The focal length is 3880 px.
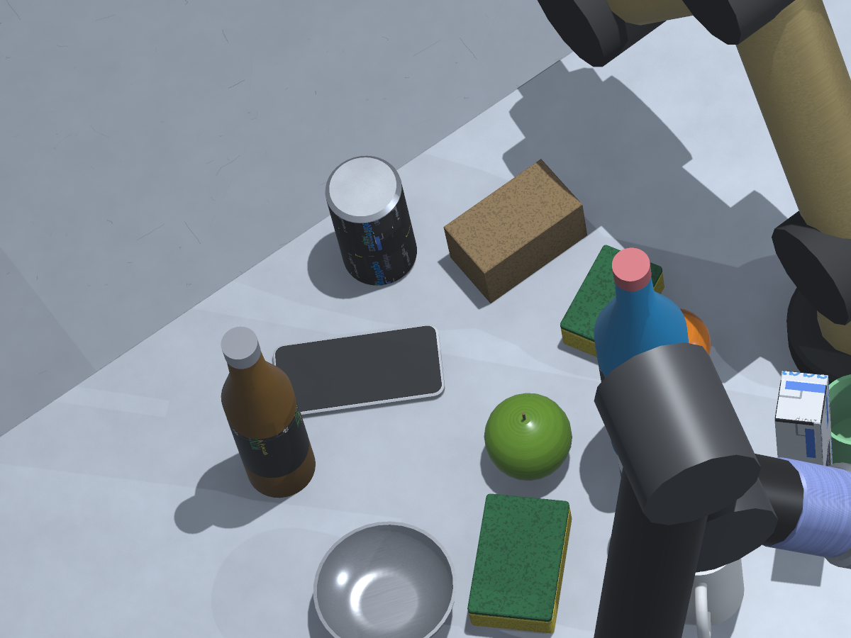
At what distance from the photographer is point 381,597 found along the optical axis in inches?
128.51

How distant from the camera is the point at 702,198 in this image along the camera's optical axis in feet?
11.20

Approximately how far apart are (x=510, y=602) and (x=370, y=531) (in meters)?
0.14

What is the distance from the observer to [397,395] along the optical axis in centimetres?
334.7

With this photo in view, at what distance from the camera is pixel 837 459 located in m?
3.24

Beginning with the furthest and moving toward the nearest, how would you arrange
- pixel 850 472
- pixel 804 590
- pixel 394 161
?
pixel 394 161, pixel 804 590, pixel 850 472

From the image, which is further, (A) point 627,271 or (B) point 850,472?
(A) point 627,271

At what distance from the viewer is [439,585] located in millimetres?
3254

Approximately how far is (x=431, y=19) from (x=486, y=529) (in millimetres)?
1373

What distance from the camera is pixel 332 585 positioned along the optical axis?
3260mm

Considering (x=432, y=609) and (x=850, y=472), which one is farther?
(x=432, y=609)

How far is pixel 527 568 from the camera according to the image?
10.602ft

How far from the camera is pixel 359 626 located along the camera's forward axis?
3254 millimetres

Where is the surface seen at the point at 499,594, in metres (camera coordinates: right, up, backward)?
(0.062, -0.229, -3.223)

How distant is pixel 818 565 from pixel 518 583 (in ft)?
0.83

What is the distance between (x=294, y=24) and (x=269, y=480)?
52.56 inches

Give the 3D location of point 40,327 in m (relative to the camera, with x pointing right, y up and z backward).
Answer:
(-0.436, -0.010, -4.387)
